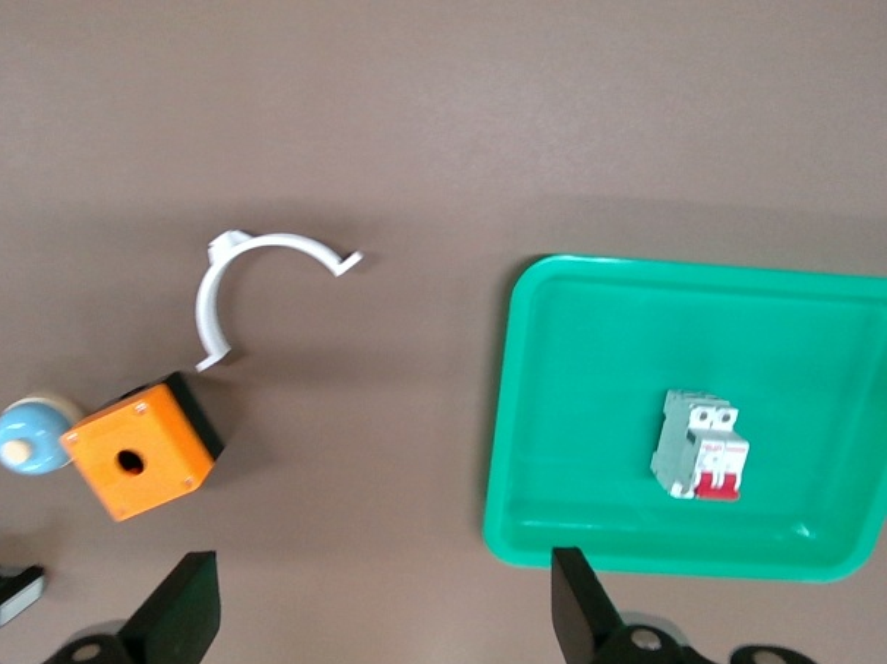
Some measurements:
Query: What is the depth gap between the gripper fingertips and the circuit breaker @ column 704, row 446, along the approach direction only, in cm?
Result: approximately 24 cm
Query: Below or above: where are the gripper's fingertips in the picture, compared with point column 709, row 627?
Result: above
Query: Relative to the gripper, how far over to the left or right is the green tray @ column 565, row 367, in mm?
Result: 129 mm to the right
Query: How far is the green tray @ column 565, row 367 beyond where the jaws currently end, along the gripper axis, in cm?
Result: approximately 29 cm
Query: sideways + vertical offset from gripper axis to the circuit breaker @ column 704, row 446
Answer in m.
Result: 0.22 m to the right, 0.04 m down
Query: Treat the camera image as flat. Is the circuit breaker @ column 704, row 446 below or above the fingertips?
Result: above
